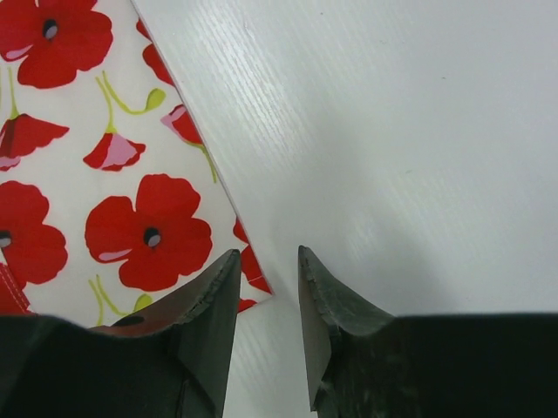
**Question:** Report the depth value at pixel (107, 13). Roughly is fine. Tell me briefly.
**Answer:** The depth of pixel (107, 13) is 0.19 meters.

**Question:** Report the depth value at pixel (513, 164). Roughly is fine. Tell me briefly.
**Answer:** The depth of pixel (513, 164) is 0.18 meters.

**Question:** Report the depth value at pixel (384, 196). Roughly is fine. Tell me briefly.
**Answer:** The depth of pixel (384, 196) is 0.18 meters.

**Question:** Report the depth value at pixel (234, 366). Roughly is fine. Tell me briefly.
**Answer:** The depth of pixel (234, 366) is 0.19 meters.

